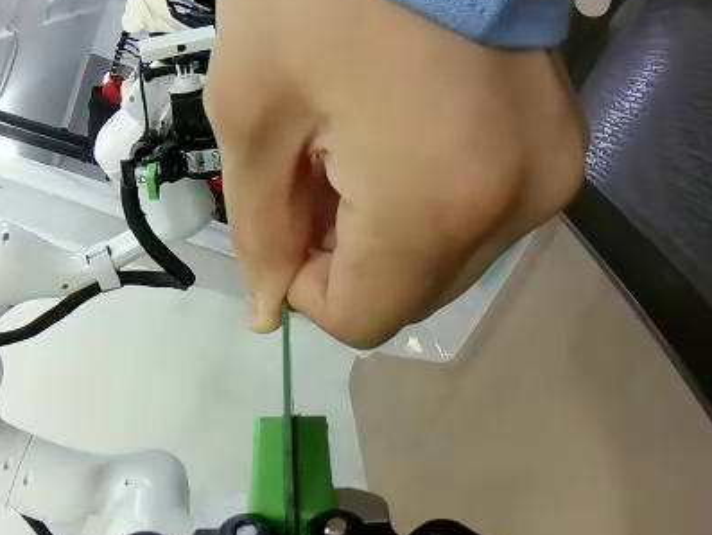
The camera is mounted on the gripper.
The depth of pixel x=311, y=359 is 1.935 meters.
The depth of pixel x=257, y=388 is 1.946 meters.
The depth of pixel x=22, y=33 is 3.644 meters.
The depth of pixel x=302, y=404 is 1.980 meters.
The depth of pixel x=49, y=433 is 1.946 meters.
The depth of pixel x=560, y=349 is 0.491 meters.
